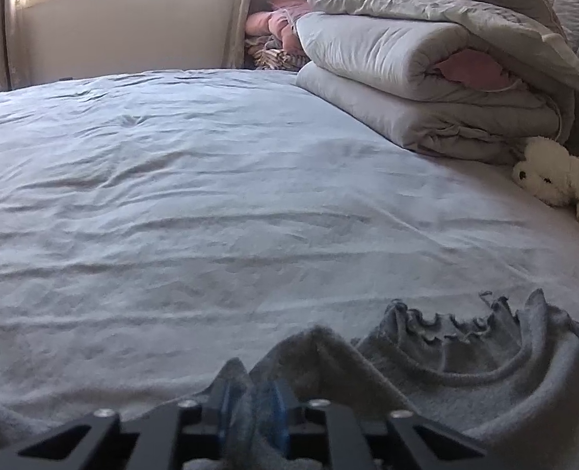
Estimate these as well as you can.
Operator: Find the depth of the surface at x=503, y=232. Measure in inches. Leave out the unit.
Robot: 15.5
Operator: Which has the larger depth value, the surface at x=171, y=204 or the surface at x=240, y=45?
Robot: surface at x=240, y=45
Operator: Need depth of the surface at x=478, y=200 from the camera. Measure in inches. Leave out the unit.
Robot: 18.1
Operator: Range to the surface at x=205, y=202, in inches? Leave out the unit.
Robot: 13.7
